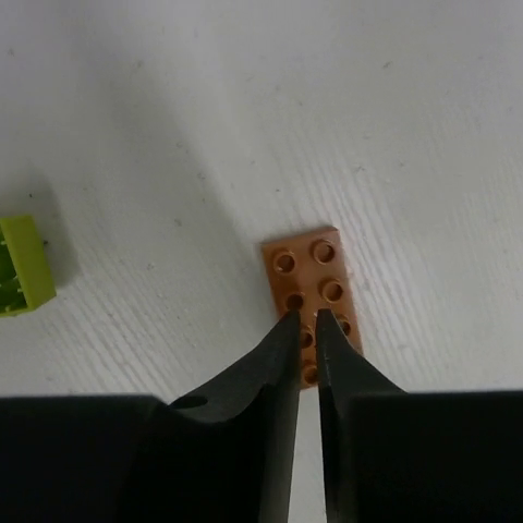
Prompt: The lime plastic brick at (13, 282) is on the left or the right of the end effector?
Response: Left.

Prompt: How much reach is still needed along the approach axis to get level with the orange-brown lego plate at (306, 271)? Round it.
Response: About 1 in.

